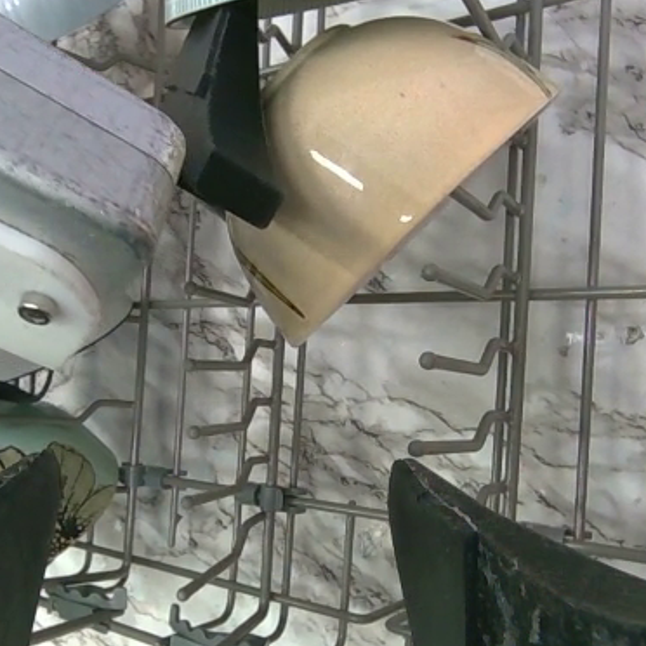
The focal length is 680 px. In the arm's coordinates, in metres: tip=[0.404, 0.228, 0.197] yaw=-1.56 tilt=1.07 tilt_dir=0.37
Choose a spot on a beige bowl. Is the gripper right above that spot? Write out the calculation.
Beige bowl: pixel (389, 110)
Spot straight below the gripper: (458, 460)
Error right in the image ≈ 0.026 m (as if seen from straight overhead; perspective puts the point's pixel left of the landing spot)
Error up in the image ≈ 0.095 m
Image right, in the arm's axes = (cos(yaw), sin(yaw)) = (cos(-1.56), sin(-1.56)) = (0.011, -1.000)
Image up, in the arm's axes = (-sin(yaw), cos(yaw)) = (1.000, 0.011)
Move = error right × image right + error up × image up = 0.026 × (0.011, -1.000) + 0.095 × (1.000, 0.011) = (0.095, -0.025) m
Target = tip + move = (0.404, 0.228) + (0.095, -0.025) = (0.499, 0.203) m
Length of the move = √(0.095² + (-0.025)²) = 0.098 m
Lined up (within 0.02 m)? 0.098 ≥ 0.02, so no
